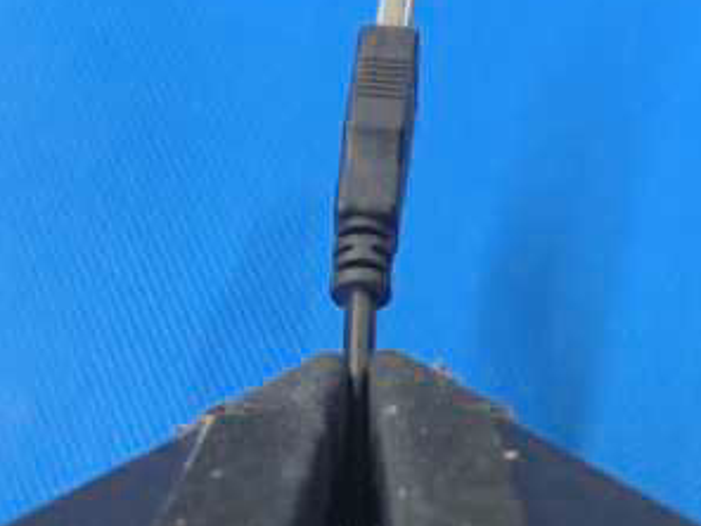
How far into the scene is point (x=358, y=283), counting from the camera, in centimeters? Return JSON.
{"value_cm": 16.3}
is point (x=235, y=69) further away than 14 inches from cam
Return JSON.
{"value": false}
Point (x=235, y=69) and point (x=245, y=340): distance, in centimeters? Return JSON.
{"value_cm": 4.4}
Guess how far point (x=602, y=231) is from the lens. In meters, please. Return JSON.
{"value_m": 0.214}
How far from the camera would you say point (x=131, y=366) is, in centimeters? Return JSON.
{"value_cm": 20.9}
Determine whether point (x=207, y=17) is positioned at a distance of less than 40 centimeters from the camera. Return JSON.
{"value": true}
